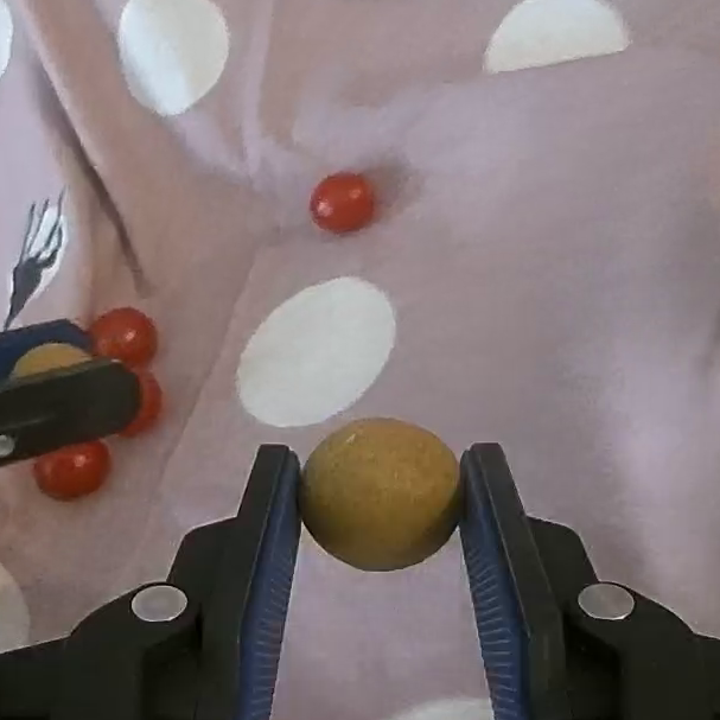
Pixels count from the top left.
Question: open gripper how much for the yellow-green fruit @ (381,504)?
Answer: 2.5 centimeters.

